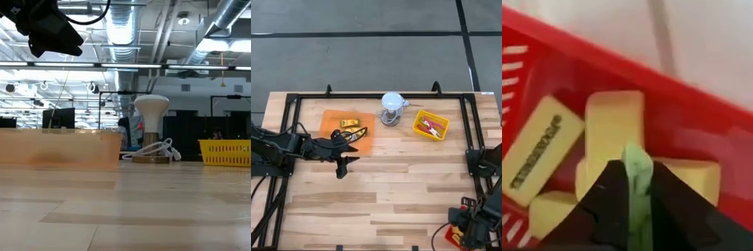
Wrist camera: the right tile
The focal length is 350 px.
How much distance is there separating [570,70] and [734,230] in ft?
0.332

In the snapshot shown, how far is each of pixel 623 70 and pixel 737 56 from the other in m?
0.071

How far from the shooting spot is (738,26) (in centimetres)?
13.5

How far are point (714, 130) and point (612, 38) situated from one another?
2.25 inches

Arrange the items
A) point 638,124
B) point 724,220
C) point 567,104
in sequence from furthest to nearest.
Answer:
point 567,104, point 638,124, point 724,220

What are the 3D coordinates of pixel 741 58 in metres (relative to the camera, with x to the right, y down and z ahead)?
(0.044, -0.026, 0.139)

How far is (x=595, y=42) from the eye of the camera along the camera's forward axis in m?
0.146

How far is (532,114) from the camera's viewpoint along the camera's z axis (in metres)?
0.144

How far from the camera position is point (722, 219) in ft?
0.232

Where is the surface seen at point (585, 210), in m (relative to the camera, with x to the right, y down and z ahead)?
(-0.009, 0.018, 0.073)

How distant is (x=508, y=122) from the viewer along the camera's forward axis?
0.151 metres

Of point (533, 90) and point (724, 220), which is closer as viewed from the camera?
point (724, 220)

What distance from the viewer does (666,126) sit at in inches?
5.90

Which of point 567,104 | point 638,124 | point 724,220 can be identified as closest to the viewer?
point 724,220

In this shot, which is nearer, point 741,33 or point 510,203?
point 741,33

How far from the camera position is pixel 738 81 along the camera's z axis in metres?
0.142

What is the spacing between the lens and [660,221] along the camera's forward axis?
0.255ft

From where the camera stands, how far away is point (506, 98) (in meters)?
0.144

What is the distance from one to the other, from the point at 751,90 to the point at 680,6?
4.3cm

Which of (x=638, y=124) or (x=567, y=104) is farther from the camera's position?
(x=567, y=104)

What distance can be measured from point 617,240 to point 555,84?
100 mm

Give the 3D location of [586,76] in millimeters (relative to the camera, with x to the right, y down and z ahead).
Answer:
(-18, -21, 147)

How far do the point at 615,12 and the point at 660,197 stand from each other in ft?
0.286
